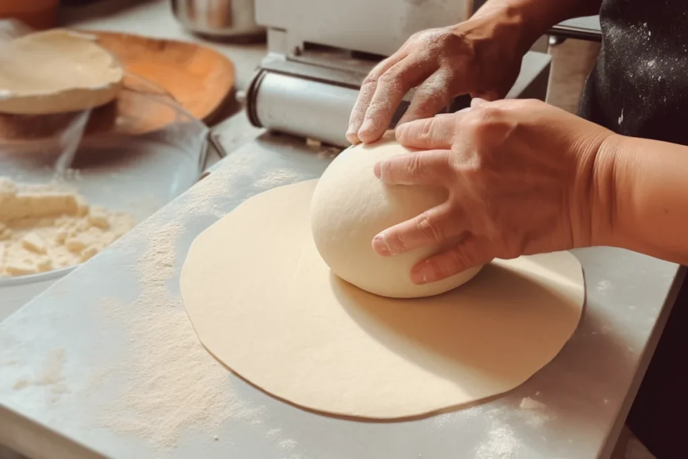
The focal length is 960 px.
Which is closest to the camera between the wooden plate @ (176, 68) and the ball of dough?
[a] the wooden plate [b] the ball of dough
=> b
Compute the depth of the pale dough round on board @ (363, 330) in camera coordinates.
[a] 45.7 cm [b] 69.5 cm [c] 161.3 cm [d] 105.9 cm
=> b
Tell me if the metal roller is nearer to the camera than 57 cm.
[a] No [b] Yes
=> a
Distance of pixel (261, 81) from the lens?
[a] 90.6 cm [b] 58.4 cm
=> a
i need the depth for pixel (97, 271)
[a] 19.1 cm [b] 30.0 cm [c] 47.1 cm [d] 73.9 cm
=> d
